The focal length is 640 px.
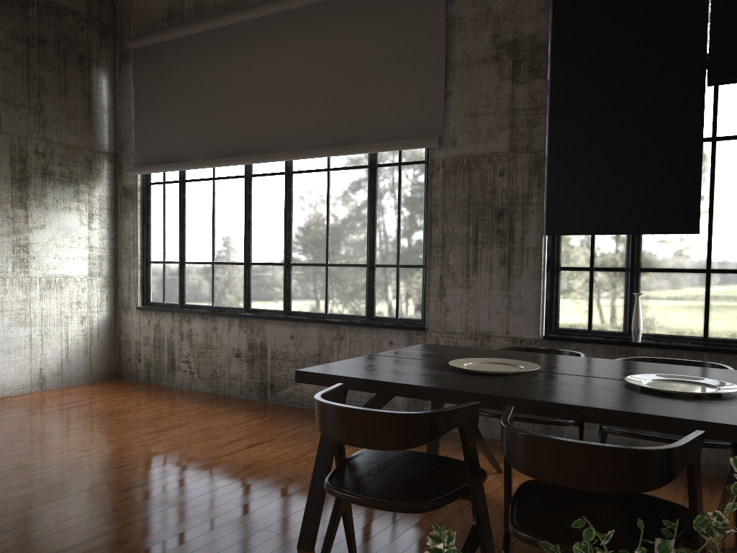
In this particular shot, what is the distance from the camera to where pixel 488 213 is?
591cm

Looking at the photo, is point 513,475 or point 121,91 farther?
point 121,91

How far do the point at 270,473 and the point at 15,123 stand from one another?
541 cm

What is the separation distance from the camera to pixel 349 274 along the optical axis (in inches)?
270

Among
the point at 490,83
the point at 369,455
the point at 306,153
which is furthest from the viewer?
the point at 306,153

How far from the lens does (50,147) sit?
780 cm

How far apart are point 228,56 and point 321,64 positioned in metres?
1.35

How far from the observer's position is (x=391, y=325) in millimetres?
6427

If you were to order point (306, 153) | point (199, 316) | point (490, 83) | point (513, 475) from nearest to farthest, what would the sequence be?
1. point (513, 475)
2. point (490, 83)
3. point (306, 153)
4. point (199, 316)

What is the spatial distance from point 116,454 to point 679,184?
506 cm

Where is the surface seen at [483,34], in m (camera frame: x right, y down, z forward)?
(1.06, -2.42, 5.88)

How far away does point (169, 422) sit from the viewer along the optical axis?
20.9 feet

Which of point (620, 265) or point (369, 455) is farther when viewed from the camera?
point (620, 265)

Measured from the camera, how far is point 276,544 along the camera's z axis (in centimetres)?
362

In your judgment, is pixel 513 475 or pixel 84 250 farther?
pixel 84 250

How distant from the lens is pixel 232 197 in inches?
303

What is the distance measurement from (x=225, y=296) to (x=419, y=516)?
4512mm

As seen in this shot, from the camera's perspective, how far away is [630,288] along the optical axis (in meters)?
5.34

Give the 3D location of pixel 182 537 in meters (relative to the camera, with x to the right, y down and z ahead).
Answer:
(-1.08, 1.39, 3.70)

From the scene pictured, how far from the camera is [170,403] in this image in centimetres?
722

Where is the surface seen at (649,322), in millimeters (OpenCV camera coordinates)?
(2339, 209, 5309)

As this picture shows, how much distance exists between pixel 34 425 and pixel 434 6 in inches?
219

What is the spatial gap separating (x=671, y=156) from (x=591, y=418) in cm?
324
